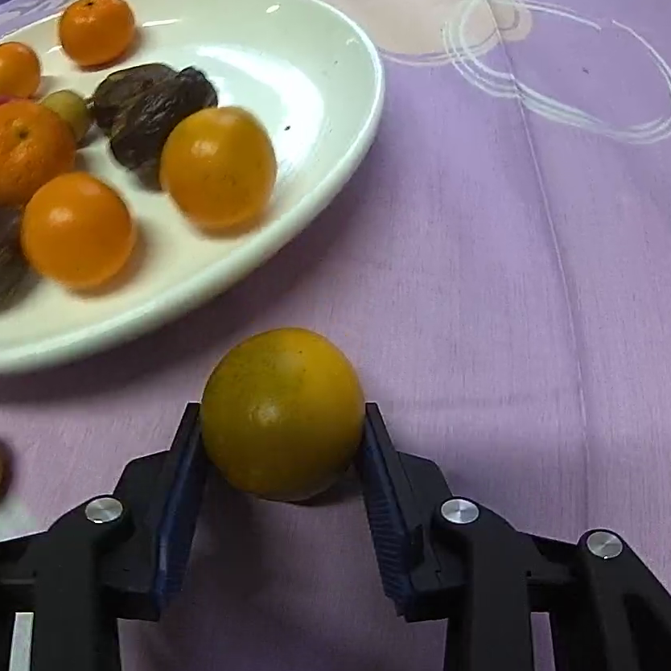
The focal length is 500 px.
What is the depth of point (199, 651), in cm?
9.6
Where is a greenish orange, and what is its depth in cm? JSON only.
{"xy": [281, 413], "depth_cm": 9.7}
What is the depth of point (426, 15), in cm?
25.3
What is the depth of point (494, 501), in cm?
11.1
